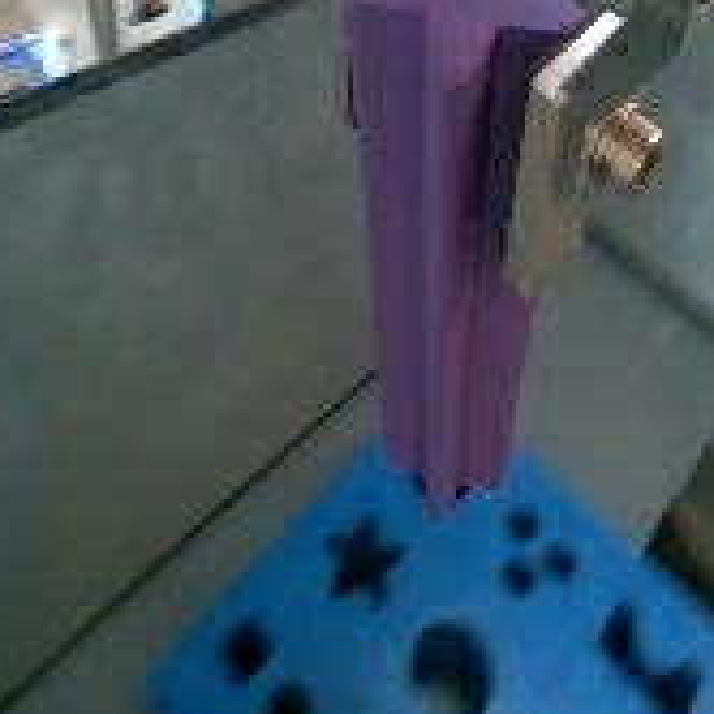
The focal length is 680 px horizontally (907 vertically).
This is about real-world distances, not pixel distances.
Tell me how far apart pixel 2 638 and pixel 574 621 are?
1.003ft

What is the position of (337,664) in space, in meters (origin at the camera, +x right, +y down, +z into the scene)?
(-0.009, 0.116, 0.348)

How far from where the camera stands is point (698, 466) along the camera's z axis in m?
0.462

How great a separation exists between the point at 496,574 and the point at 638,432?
0.627ft

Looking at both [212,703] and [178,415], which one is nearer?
[212,703]

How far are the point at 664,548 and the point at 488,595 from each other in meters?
0.116

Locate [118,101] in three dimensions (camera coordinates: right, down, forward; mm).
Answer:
(-144, -117, 413)

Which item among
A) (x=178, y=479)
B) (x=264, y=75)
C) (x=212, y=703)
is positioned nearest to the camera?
(x=212, y=703)

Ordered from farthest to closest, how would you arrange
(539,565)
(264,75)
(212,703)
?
(264,75), (539,565), (212,703)

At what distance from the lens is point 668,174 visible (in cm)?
59.0

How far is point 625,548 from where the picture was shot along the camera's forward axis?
0.390 metres

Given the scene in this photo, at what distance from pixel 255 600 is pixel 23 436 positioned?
0.474 ft

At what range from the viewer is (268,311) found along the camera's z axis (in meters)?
0.464

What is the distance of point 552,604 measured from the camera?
37.0 centimetres

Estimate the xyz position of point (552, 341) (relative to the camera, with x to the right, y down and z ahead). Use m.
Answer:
(0.163, -0.009, 0.549)

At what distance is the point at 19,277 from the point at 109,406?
0.073 m

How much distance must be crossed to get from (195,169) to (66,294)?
0.098m

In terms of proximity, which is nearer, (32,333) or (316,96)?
(32,333)

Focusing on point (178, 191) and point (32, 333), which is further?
point (178, 191)

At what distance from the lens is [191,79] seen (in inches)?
17.24

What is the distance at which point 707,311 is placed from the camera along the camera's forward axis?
56.3cm

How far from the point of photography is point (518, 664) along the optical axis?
0.351 metres

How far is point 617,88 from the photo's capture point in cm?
9.9
